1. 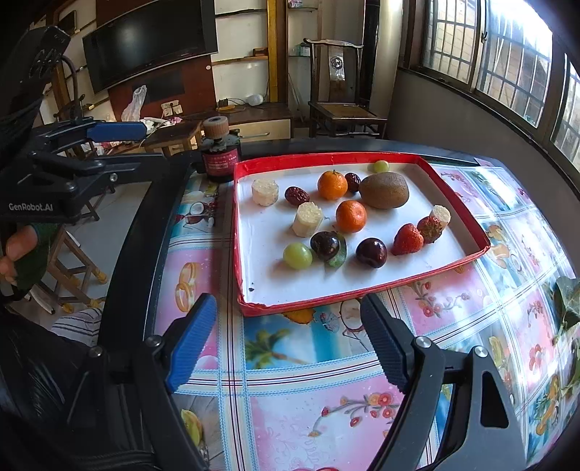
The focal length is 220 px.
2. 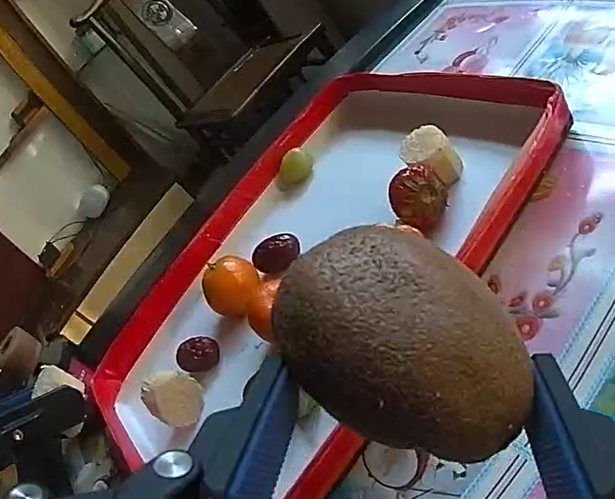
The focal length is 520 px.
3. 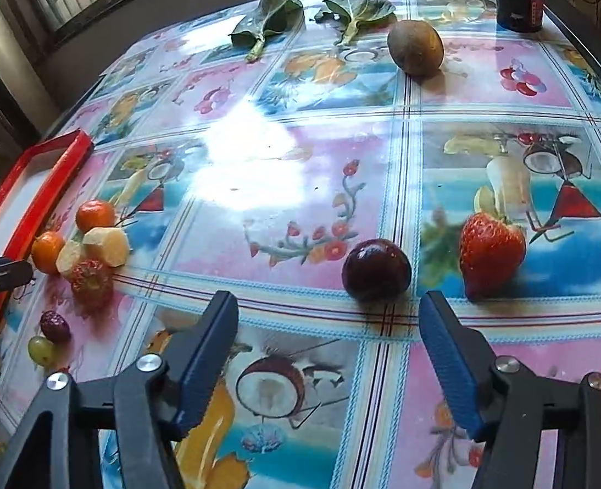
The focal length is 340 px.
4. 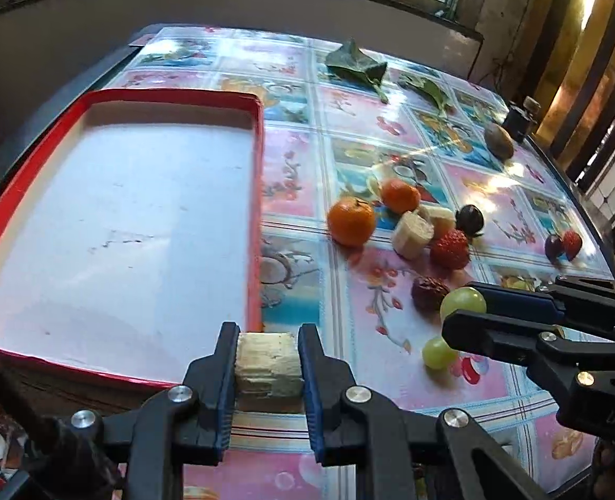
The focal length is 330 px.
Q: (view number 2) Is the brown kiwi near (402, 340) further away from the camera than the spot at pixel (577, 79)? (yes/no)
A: no
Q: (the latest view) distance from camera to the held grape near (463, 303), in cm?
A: 16.0
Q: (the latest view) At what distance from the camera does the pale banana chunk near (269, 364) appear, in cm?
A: 9.6
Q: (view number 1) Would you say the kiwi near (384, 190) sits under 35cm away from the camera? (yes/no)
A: yes
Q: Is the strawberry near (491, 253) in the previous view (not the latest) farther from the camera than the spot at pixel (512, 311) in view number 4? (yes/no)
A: no
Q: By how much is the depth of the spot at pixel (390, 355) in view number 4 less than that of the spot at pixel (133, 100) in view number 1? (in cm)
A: 111.5
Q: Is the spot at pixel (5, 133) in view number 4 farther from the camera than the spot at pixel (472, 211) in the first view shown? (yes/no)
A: yes
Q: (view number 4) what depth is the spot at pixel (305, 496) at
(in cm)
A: 12.7
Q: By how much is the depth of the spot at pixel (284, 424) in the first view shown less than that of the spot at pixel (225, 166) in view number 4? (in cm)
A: 14.7
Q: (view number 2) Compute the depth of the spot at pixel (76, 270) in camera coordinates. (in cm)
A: 182.5
